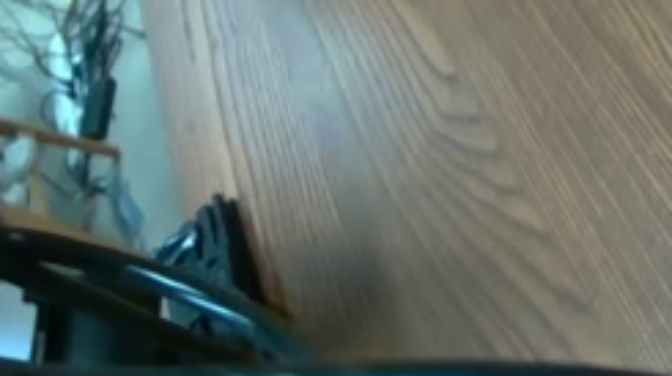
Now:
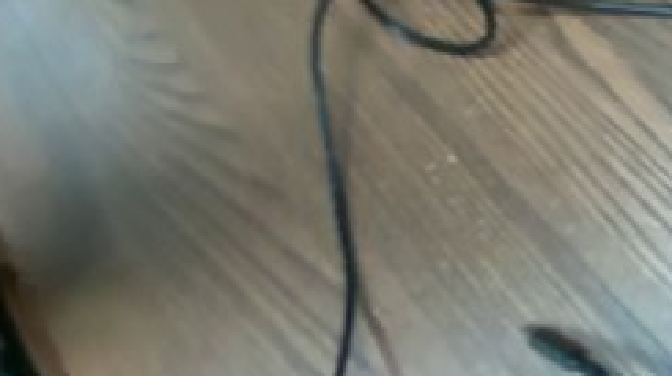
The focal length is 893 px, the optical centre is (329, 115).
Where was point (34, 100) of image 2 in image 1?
[337, 154]
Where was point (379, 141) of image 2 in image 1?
out of view
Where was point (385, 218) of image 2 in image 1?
out of view
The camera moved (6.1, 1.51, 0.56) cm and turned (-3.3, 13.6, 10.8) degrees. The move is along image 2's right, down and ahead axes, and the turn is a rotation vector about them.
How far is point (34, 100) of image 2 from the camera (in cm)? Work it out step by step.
In image 1: (337, 154)
Lens distortion: small
Corrected for the turn = (337, 154) rotated by (3.3, -13.6, -10.8) degrees = (125, 121)
Shift in x = 125 - 34 = 91 px
Pixels from centre = 125 - 329 = -204 px
Depth = (focal length × move right - pixels from centre × move ahead) / shift = (893 × 6.1 - (-204) × 0.56) / 91 = (5447.3 - (-114.24)) / 91 = 5561.54 / 91 = 61.1 cm
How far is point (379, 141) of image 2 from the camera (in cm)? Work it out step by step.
In image 1: out of view, so can't triangulate
Depth by eye ≈ 43.6 cm
